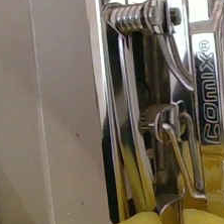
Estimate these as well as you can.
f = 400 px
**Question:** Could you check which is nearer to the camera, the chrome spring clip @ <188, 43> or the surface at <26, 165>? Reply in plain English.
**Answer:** When the chrome spring clip @ <188, 43> and the surface at <26, 165> are compared by distance to the camera, the closer is the chrome spring clip @ <188, 43>.

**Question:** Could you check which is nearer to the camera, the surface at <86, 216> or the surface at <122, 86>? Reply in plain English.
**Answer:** When the surface at <86, 216> and the surface at <122, 86> are compared by distance to the camera, the closer is the surface at <122, 86>.

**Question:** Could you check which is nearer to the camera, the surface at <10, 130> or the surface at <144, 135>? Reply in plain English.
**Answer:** When the surface at <10, 130> and the surface at <144, 135> are compared by distance to the camera, the closer is the surface at <144, 135>.

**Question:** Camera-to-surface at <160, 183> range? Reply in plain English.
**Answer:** The distance between the camera and the surface at <160, 183> comes out to 8.7 cm.

